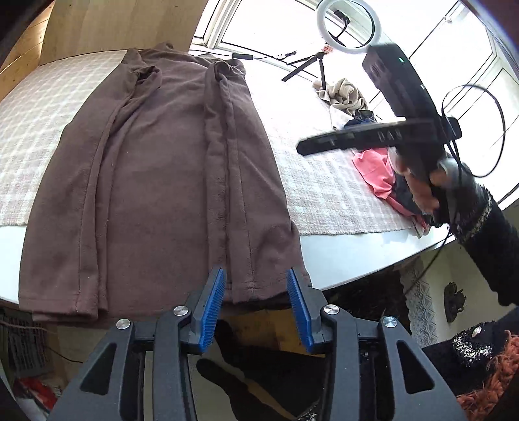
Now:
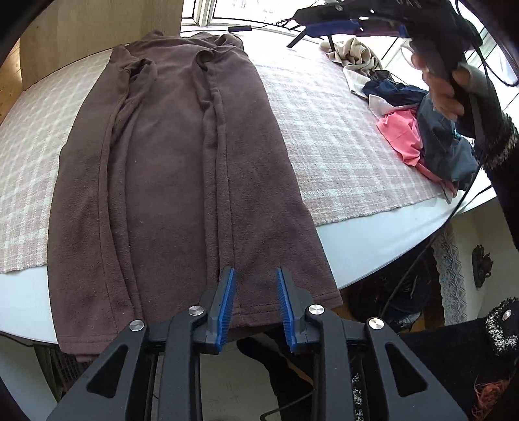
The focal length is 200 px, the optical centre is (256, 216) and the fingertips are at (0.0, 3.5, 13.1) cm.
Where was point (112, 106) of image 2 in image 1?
[117, 101]
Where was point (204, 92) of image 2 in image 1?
[205, 106]
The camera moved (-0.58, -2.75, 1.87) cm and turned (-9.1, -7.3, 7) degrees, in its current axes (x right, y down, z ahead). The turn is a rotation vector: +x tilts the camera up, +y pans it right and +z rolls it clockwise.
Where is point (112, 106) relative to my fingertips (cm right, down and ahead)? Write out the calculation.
Same point in image 1: (117, 101)
Lens distortion: too large to triangulate
Depth by eye ~ 17.4 cm
Right of the camera ~ -18.3 cm
Down from the camera ~ -14.0 cm
From the fingertips = (right, down, depth) - fingertips = (-18.3, -14.0, 17.4) - (0.0, 3.5, 13.1) = (-18.3, -17.5, 4.3) cm
Between the fingers? no
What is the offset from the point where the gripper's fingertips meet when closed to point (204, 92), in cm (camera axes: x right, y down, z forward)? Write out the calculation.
Same point in image 1: (205, 106)
Lens distortion: too large to triangulate
Depth by eye ~ 21.2 cm
Right of the camera ~ -6.6 cm
Down from the camera ~ -15.8 cm
From the fingertips = (right, down, depth) - fingertips = (-6.6, -15.8, 21.2) - (0.0, 3.5, 13.1) = (-6.6, -19.3, 8.1) cm
Between the fingers? no
